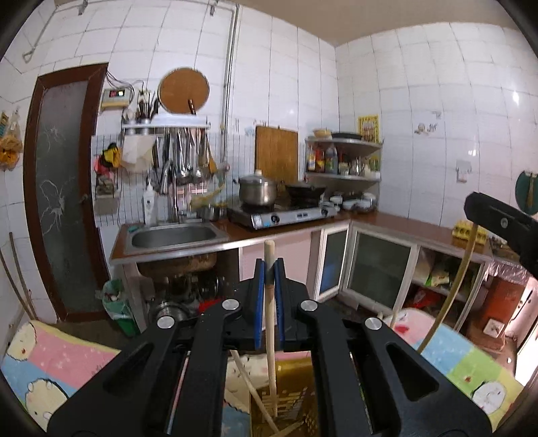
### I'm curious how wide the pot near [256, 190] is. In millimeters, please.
226 mm.

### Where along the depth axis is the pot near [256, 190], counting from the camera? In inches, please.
47.8 in.

